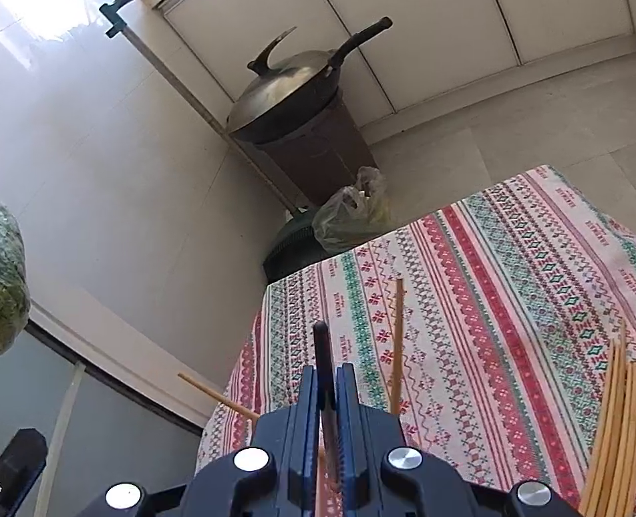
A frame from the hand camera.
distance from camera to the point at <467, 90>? 108.0 centimetres
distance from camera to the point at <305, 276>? 60.1 centimetres
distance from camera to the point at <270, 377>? 51.5 centimetres
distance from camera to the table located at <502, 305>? 38.9 centimetres
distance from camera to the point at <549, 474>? 26.5 centimetres
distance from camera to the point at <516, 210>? 45.7 centimetres
